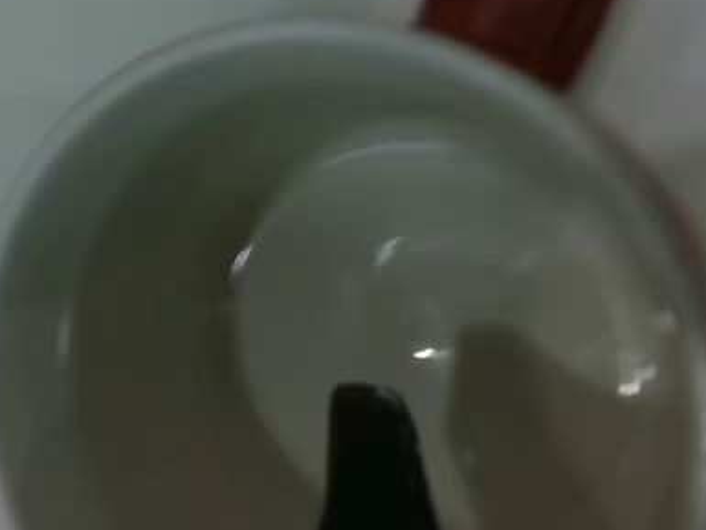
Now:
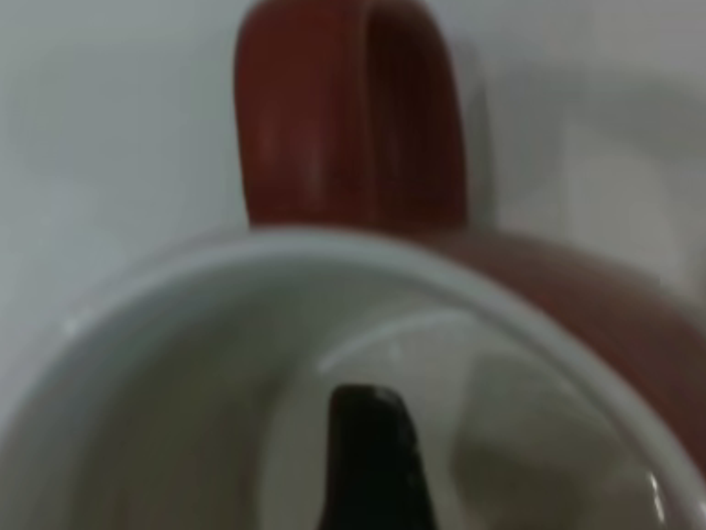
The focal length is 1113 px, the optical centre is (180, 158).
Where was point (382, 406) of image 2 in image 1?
on the gripper
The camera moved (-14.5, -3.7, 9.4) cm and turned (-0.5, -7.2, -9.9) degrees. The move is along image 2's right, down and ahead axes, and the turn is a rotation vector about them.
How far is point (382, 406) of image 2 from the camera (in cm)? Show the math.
Same point in image 1: it moves with the camera, so can't triangulate
Estimated depth ≈ 11.7 cm
